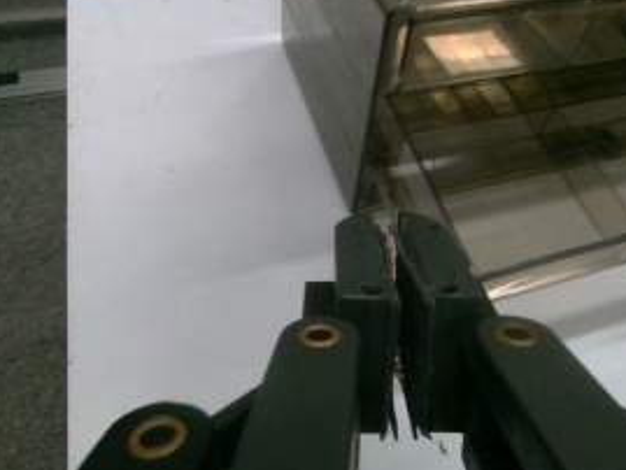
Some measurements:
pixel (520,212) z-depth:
23.8 cm
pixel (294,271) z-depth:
21.5 cm
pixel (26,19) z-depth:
131.6 cm
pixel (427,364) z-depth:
7.7 cm
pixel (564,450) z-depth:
4.9 cm
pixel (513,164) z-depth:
25.0 cm
